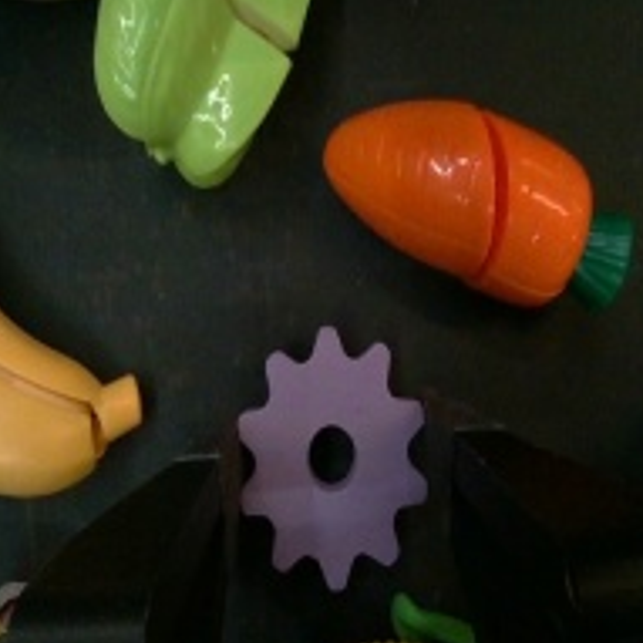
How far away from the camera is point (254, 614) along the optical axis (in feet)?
0.535

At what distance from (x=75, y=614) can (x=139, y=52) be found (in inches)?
3.81

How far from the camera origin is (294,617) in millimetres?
164

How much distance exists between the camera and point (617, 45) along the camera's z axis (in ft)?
0.546

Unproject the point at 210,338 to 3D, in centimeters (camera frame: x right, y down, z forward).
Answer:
(-3.4, 0.4, 16.4)

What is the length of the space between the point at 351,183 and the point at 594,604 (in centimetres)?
10.0

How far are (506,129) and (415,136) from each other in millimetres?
24

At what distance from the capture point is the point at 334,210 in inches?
6.48

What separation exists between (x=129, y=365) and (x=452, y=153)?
0.106 metres

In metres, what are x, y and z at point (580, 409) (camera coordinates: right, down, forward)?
(0.083, 0.021, 0.167)

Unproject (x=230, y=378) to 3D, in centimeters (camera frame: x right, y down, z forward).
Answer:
(-2.8, 1.3, 16.4)

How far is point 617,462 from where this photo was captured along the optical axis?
0.548 feet

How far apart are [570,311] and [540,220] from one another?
0.041 metres

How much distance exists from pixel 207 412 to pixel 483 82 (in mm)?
115

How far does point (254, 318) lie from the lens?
164 mm

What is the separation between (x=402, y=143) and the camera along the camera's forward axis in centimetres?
14.0

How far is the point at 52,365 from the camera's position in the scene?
0.146 m

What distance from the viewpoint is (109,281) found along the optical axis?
0.163 m
